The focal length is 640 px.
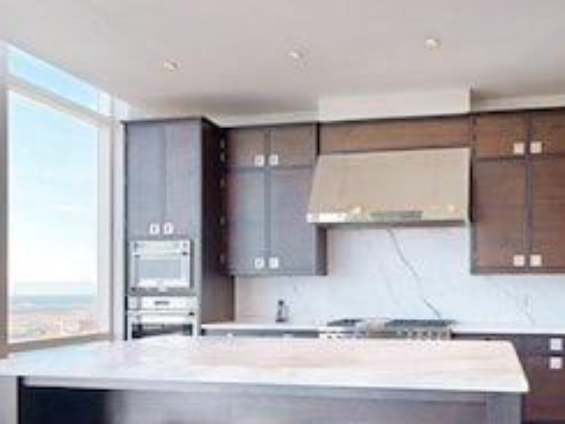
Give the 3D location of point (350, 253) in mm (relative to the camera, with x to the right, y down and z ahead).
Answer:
(645, 404, 5763)

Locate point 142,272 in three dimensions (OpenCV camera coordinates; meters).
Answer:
(-1.21, 0.56, 5.69)

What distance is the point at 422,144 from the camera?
5370 millimetres

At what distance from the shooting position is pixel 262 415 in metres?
2.74

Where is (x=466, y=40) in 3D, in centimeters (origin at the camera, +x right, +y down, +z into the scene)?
(123, -110, 425)

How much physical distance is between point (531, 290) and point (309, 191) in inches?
83.0

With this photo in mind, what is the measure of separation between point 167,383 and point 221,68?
2.98 metres

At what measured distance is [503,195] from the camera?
5149 mm

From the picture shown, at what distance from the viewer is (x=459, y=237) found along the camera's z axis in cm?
546

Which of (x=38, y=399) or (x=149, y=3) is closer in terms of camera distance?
(x=38, y=399)

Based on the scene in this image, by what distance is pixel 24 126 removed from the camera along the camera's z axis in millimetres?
5177

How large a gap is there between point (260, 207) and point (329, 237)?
69cm

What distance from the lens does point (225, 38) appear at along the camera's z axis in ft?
14.4

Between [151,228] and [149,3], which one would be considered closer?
[149,3]

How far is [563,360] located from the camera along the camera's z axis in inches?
183

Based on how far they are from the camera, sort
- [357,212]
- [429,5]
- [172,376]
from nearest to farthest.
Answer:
1. [172,376]
2. [429,5]
3. [357,212]

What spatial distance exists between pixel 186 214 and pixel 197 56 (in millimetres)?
1446

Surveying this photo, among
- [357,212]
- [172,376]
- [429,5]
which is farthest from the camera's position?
[357,212]

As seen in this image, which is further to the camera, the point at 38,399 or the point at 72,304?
the point at 72,304

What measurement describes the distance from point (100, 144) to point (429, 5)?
346cm

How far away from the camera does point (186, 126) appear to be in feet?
18.7

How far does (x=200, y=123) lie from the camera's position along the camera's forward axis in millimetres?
5679

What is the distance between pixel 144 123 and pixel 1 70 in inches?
48.8
